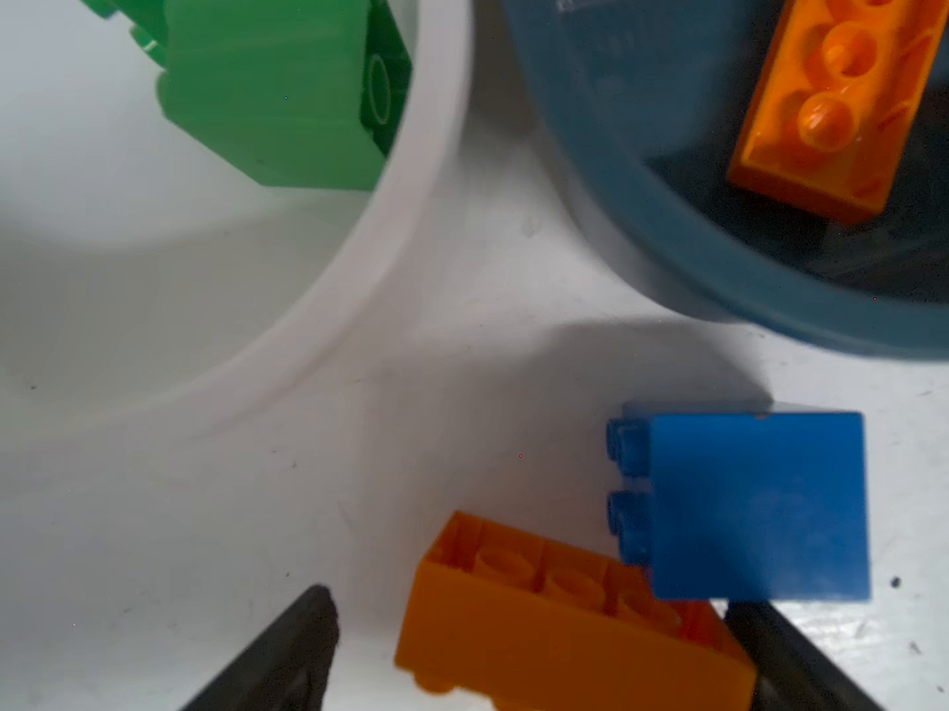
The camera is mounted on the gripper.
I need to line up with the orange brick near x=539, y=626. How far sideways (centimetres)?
right: 0.3 centimetres
